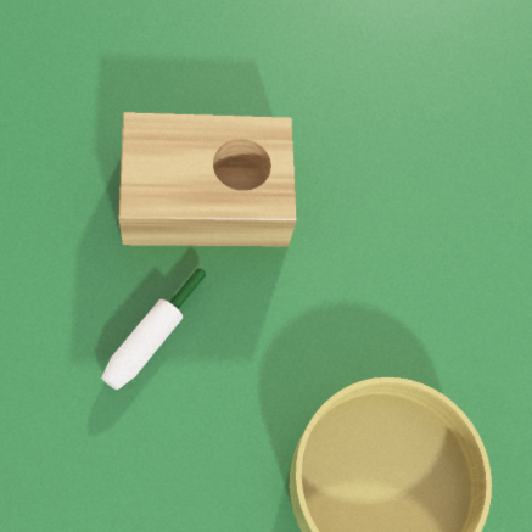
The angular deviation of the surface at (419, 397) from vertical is 2 degrees.
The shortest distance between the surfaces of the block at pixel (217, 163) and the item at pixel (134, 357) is 1.1 centimeters.
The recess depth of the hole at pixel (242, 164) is 1.6 centimeters.
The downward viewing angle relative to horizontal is 68 degrees.
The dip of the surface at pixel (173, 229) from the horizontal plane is 90 degrees.
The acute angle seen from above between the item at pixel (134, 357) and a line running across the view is 54 degrees.
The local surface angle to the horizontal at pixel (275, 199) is 0 degrees.
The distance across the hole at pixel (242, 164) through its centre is 2.1 centimeters.
